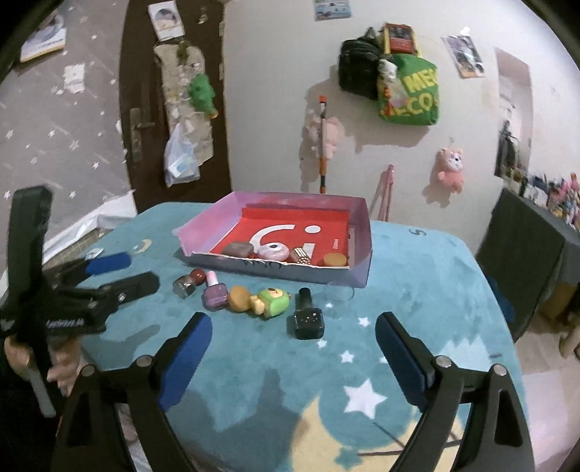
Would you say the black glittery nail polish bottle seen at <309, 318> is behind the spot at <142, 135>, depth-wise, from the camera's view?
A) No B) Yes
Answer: A
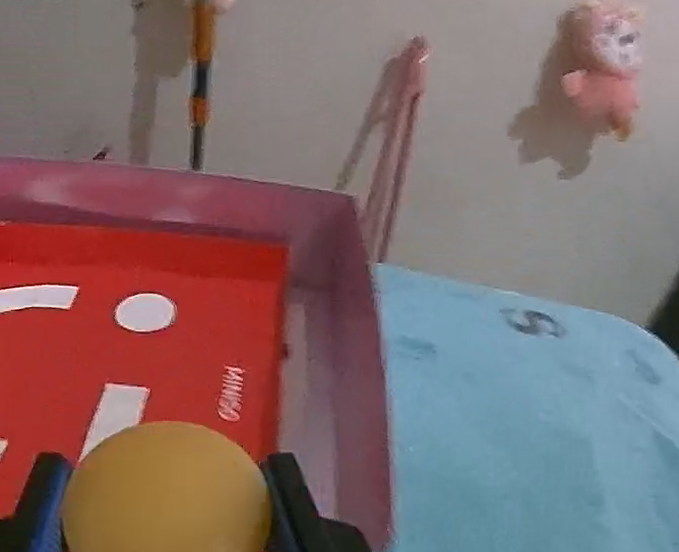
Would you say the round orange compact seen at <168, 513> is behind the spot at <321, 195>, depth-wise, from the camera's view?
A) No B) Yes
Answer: A
